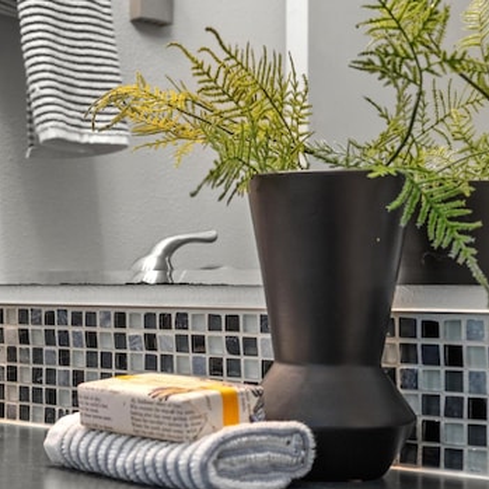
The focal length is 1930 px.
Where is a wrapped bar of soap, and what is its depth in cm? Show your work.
Position in the image: (167, 405)
Endpoints: (79, 405), (262, 405)
Apparent size = 262 − 79 = 183 px
True size ≈ 11.3 cm
Distance = focal length × true size / apparent size = 1930 × 11.3 / 183 = 119.2 cm
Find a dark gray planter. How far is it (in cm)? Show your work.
Position in the image: (331, 314)
Endpoints: (317, 171), (350, 479)
Apparent size = √((350 − 317)² + (479 − 171)²) = 310 px
True size ≈ 19.1 cm
Distance = focal length × true size / apparent size = 1930 × 19.1 / 310 = 118.9 cm
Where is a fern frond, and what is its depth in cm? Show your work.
Position in the image: (222, 112)
Endpoints: (95, 104), (308, 121)
Apparent size = √((308 − 95)² + (121 − 104)²) = 214 px
True size ≈ 14.1 cm
Distance = focal length × true size / apparent size = 1930 × 14.1 / 214 = 127.2 cm
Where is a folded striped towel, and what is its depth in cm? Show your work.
Position in the image: (194, 458)
Endpoints: (45, 450), (314, 458)
Apparent size = √((314 − 45)² + (458 − 450)²) = 269 px
True size ≈ 16.4 cm
Distance = focal length × true size / apparent size = 1930 × 16.4 / 269 = 117.7 cm
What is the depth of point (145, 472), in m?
1.185
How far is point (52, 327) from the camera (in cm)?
151.2
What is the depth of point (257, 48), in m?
1.344
